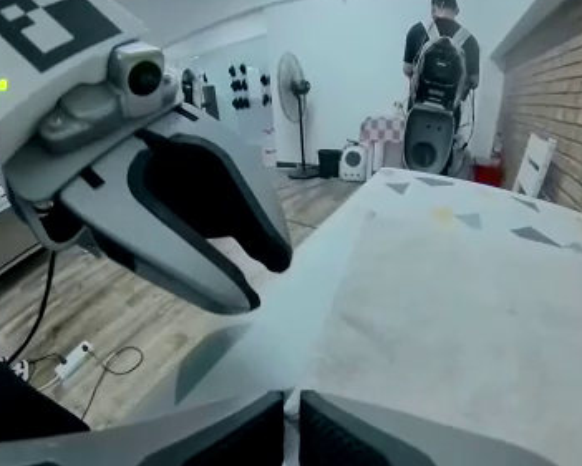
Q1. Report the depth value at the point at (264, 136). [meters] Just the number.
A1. 3.70

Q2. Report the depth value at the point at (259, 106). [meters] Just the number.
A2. 3.56

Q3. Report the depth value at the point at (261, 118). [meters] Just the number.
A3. 3.61

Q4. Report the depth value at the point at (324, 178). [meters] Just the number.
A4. 3.18

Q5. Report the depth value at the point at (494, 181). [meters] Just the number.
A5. 1.64

